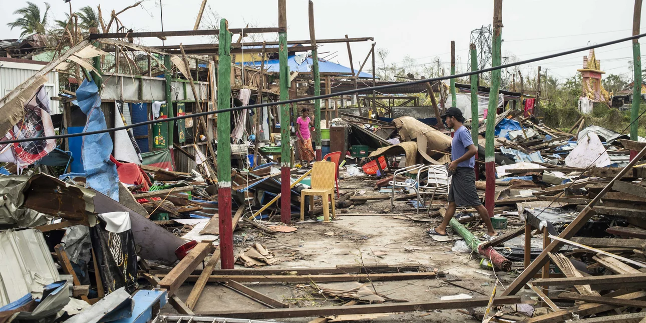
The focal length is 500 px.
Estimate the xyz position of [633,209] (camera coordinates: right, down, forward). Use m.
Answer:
(2.89, 0.45, 4.68)

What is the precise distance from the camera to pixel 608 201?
16.3 ft

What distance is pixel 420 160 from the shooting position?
14.4 meters

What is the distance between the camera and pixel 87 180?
7.39m

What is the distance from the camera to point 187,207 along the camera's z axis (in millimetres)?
8758

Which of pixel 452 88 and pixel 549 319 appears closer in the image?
pixel 549 319

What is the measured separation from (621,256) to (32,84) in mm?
6918

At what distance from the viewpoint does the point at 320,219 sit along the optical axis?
30.8ft

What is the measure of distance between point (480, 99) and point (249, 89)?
41.7ft

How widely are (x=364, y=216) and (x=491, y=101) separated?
3.20m

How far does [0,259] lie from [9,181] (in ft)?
3.41

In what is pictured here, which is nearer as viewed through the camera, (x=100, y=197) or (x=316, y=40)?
(x=100, y=197)

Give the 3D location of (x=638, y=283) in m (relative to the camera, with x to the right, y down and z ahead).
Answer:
(2.35, 0.91, 3.74)

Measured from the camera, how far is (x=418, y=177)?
9.61 metres

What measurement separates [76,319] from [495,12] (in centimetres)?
741

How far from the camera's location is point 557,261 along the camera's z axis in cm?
435

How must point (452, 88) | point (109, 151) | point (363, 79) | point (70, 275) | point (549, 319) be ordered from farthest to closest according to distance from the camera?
point (363, 79)
point (452, 88)
point (109, 151)
point (70, 275)
point (549, 319)

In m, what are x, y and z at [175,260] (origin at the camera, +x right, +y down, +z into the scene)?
(-1.79, 1.20, 6.08)

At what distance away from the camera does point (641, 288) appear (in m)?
3.80

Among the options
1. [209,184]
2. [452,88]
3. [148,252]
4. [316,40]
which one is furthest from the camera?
[452,88]

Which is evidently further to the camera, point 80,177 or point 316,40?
point 316,40

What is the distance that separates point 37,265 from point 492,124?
6899 millimetres

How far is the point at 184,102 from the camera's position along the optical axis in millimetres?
14609
